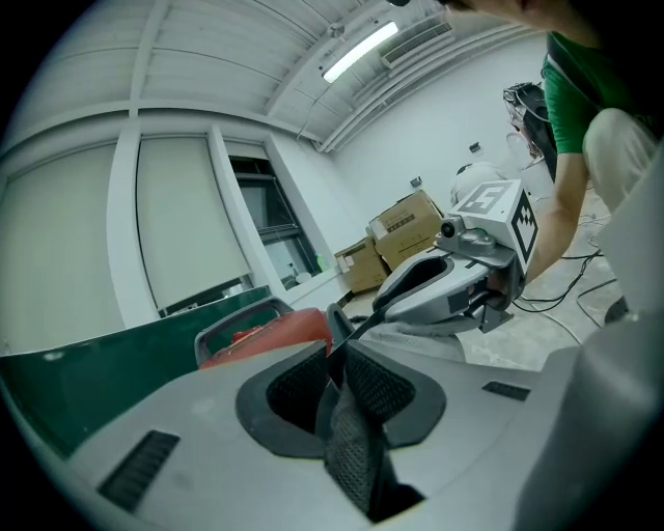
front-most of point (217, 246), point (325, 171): point (217, 246)
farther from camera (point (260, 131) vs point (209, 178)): point (260, 131)
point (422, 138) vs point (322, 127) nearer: point (422, 138)
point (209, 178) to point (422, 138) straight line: 2.99 metres
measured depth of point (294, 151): 2.03 metres
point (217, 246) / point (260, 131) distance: 1.79 metres
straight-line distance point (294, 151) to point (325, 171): 0.61 metres
